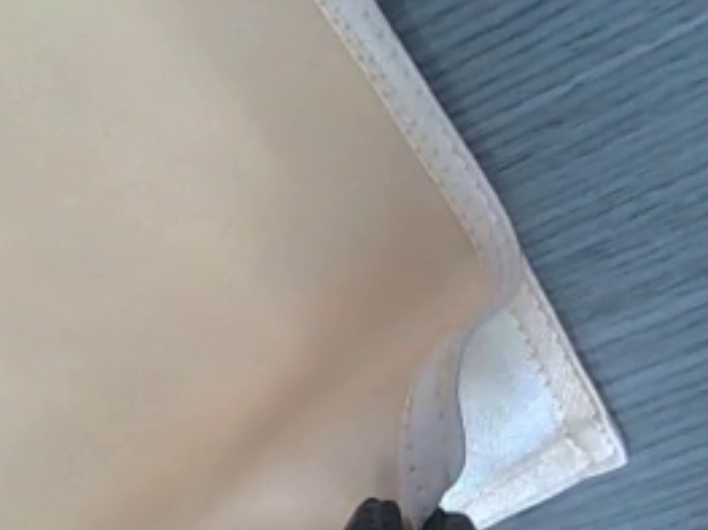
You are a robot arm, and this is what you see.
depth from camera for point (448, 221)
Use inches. 6.7 in from the camera.
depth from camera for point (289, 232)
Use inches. 7.0 in from the camera.
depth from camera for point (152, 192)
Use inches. 7.1 in from the camera.
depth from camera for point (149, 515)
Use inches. 8.4 in from the camera.
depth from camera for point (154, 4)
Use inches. 6.6 in from the camera.
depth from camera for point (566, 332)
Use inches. 6.8 in from the camera.
